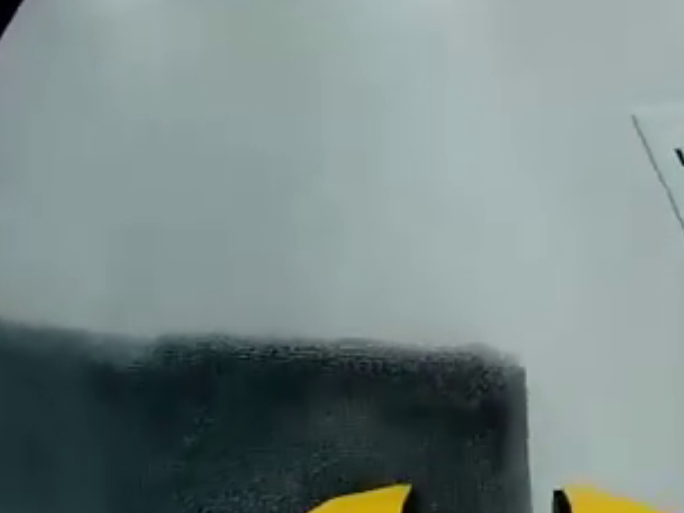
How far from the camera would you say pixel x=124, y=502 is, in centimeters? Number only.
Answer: 18.3
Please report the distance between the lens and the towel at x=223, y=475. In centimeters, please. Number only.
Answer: 18.2
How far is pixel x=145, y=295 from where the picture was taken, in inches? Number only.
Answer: 9.0
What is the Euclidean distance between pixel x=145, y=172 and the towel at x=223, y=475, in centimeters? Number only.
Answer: 17.3
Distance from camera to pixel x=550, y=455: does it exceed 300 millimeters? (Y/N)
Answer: N.
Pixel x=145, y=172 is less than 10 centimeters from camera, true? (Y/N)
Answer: N.
